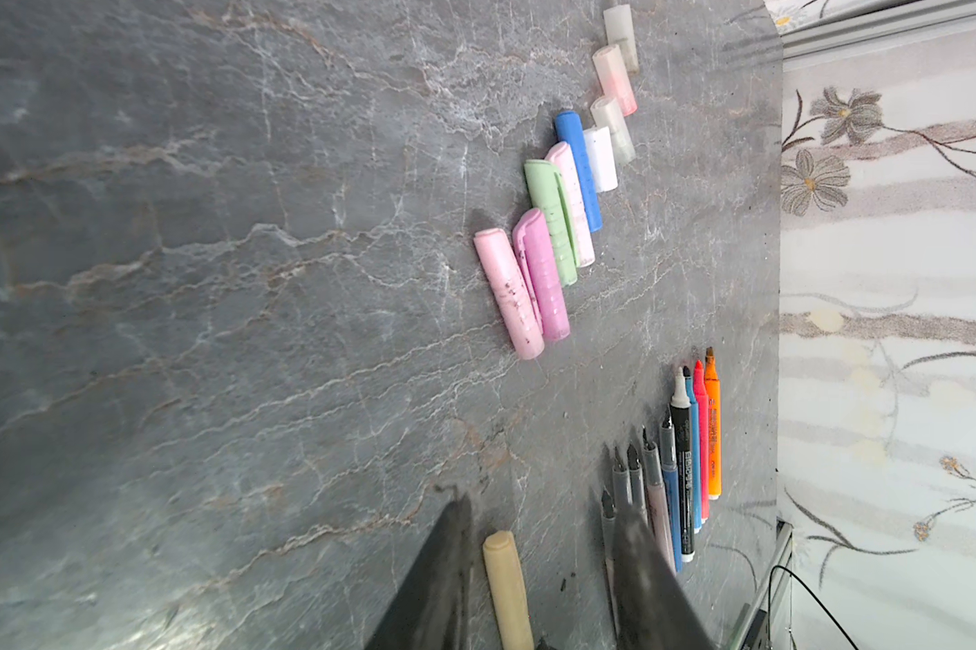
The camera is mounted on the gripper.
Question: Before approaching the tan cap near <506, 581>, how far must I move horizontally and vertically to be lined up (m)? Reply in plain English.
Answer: Lining up the fingers on the tan cap near <506, 581> means moving them 0.014 m left and 0.104 m down.

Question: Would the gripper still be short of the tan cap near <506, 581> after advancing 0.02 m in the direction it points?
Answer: Yes.

